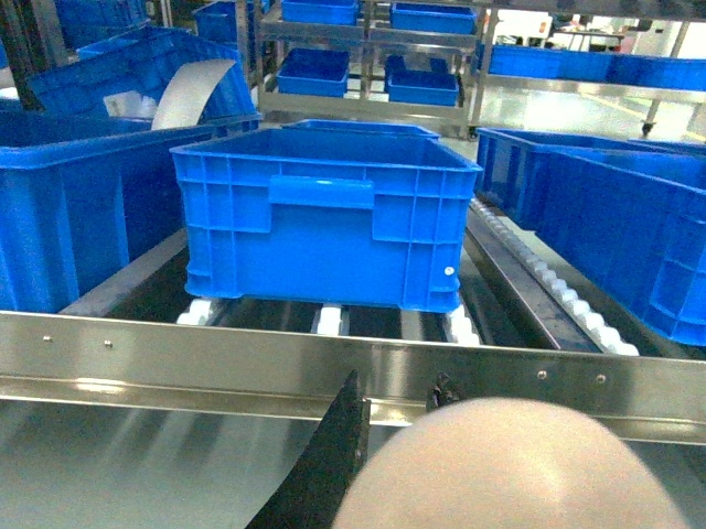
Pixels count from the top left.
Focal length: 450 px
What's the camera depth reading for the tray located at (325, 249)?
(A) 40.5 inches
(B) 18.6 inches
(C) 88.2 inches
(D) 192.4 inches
B
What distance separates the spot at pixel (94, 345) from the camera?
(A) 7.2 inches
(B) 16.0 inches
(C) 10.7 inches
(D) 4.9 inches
B
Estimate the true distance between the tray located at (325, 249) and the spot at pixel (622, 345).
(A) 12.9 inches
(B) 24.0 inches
A
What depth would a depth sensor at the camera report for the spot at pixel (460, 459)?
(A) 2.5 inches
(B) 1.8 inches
A
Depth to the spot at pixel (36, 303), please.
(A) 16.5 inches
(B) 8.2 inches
A
